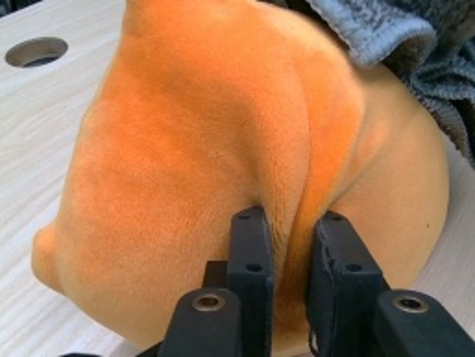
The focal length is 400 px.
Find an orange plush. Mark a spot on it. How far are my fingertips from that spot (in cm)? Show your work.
Where the fingertips would meet: pixel (271, 204), depth ≈ 10.8 cm
Orange plush: pixel (237, 119), depth ≈ 9.2 cm
Forward = object depth - fingertip depth = 9.2 - 10.8 = -1.6 cm
Right of the fingertips ≈ -0.8 cm
Down from the fingertips ≈ -1.9 cm
Straight-line distance = √(forward² + right² + down²) = √((-1.6)² + (-0.8)² + (-1.9)²) = 2.6 cm
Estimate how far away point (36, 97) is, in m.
0.291
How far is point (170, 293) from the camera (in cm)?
10.8
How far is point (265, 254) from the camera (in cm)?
8.3
